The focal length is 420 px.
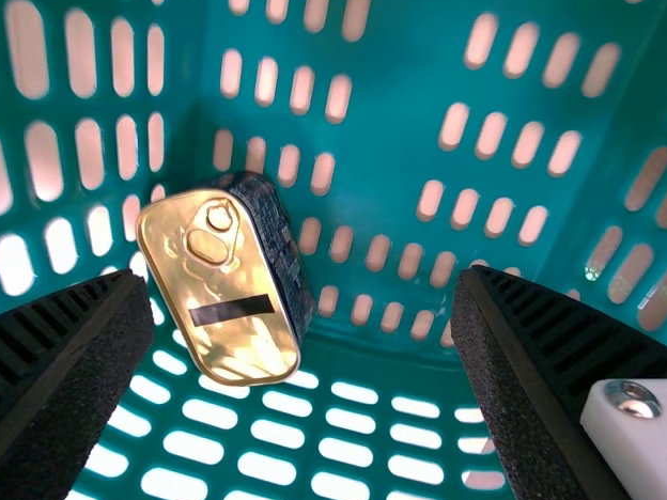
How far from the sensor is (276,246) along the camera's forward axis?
0.198 meters

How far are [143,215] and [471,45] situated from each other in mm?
162

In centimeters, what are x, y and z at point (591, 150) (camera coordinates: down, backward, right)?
(-4.7, -19.3, 12.0)

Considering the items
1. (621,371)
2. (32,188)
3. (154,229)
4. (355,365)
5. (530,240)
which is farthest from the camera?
(355,365)

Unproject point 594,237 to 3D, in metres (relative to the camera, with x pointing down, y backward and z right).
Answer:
(-0.006, -0.186, 0.118)

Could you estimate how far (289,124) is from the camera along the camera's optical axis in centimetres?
20.5

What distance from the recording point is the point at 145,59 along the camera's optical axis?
16.2cm

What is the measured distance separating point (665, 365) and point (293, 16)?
0.185 meters

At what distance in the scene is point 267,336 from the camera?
0.197 metres

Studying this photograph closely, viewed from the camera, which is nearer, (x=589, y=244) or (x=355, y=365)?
(x=589, y=244)

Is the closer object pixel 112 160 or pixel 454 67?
pixel 112 160

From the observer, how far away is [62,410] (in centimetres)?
7.6

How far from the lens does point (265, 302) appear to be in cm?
19.0

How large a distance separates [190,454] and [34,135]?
0.141 meters

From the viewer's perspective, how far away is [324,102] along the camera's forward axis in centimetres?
19.9

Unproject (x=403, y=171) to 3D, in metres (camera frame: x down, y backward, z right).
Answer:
(-0.039, -0.207, 0.035)

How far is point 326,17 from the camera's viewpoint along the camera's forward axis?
0.184 m

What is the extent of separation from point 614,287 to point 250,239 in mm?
152

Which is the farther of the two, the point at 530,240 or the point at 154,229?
the point at 530,240

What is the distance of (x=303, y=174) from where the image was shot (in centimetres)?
21.4

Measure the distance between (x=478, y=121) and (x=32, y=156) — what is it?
0.583 ft

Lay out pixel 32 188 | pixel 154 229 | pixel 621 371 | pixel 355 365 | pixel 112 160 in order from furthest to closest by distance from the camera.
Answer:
pixel 355 365
pixel 154 229
pixel 112 160
pixel 32 188
pixel 621 371

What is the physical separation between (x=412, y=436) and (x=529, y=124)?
0.533ft
